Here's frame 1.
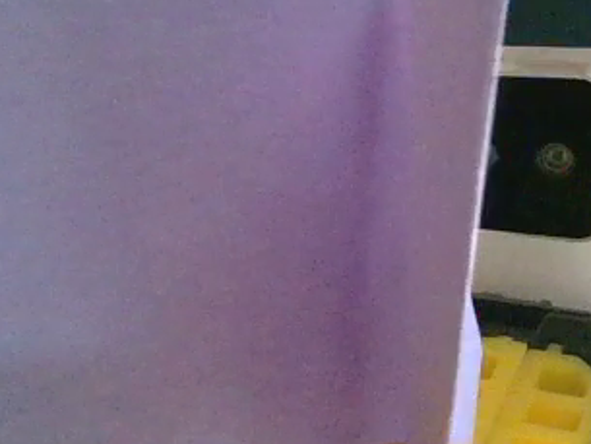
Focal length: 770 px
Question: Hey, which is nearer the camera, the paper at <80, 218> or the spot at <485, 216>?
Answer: paper at <80, 218>

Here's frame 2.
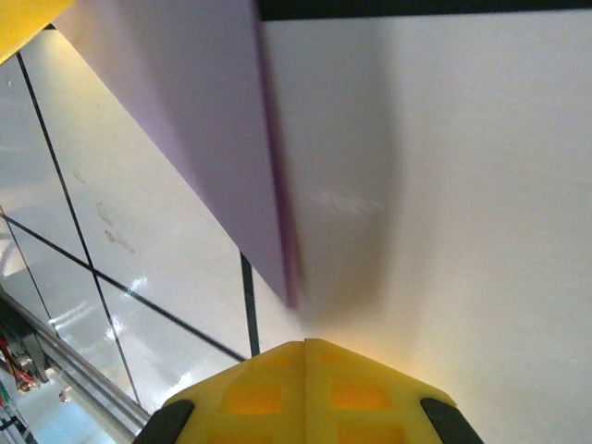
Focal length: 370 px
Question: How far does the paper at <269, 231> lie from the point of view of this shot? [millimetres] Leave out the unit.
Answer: 88

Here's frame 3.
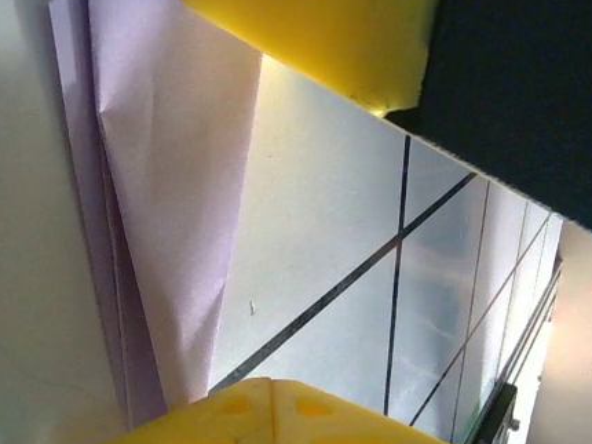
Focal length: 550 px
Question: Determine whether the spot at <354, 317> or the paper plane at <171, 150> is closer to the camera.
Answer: paper plane at <171, 150>

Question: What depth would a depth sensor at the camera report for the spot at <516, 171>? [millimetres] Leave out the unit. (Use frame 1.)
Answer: 183

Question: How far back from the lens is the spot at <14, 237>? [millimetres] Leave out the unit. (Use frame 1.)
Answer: 152

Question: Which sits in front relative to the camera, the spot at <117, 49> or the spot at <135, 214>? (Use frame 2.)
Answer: spot at <117, 49>

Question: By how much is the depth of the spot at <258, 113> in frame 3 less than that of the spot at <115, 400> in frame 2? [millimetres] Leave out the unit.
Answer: 140

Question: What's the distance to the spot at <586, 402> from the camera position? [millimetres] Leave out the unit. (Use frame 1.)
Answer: 147

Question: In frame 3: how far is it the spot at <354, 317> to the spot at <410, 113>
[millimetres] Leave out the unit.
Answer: 106

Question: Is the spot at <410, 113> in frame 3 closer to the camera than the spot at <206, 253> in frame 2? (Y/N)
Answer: Y

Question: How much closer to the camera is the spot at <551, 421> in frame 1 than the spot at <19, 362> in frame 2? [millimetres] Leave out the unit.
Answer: 183

